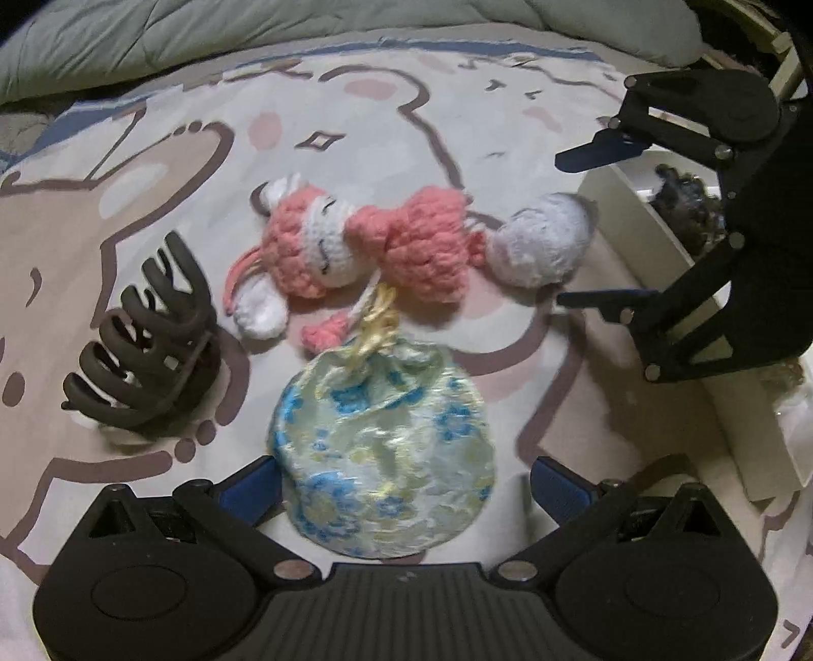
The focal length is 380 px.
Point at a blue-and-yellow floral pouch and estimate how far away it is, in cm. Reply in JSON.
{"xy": [385, 457], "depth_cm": 13.1}
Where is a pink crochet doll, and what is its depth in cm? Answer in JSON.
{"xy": [376, 244], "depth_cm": 15.6}
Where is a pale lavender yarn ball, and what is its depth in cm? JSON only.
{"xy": [538, 244], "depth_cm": 17.3}
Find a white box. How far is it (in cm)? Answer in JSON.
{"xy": [660, 265], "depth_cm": 20.0}
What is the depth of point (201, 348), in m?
0.139
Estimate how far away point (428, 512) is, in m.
0.131
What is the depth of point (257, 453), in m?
0.157
